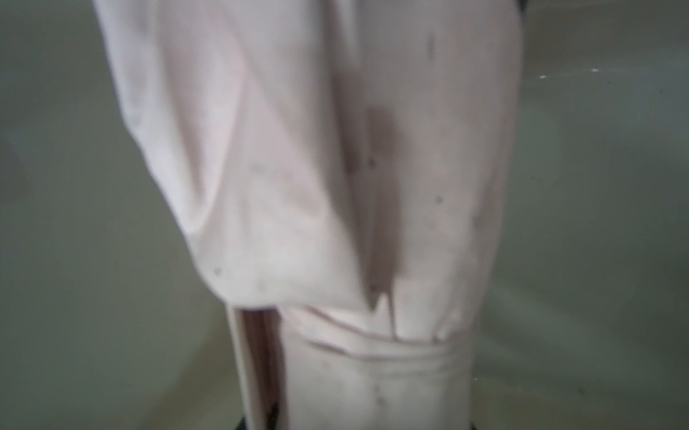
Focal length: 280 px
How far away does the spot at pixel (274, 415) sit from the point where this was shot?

6.6 centimetres

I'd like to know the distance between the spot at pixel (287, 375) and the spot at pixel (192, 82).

6.1 centimetres

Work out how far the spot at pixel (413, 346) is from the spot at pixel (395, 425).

1.5 centimetres

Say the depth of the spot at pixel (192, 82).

5.2 centimetres

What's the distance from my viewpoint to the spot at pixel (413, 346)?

6.2 centimetres

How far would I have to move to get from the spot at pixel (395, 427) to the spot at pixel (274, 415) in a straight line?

2.7 centimetres

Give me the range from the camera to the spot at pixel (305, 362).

6.5 centimetres

